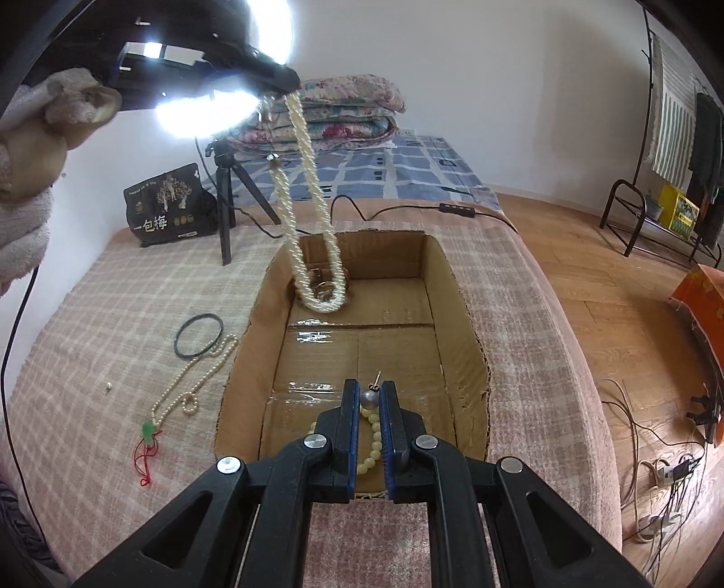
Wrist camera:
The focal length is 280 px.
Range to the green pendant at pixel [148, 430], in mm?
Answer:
I'd say 197 mm.
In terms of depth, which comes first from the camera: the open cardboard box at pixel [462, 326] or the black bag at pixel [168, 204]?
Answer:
Going with the open cardboard box.
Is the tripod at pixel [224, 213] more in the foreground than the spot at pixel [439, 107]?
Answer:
Yes.
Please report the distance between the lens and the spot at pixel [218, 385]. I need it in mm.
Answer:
I'd say 240 mm.
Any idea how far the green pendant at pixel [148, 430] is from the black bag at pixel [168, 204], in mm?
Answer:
Roughly 443 mm in a straight line.
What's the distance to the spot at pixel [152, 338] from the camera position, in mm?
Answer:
286 mm, roughly.
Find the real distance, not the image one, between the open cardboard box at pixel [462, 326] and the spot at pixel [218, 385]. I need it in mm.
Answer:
Estimated: 231 mm.
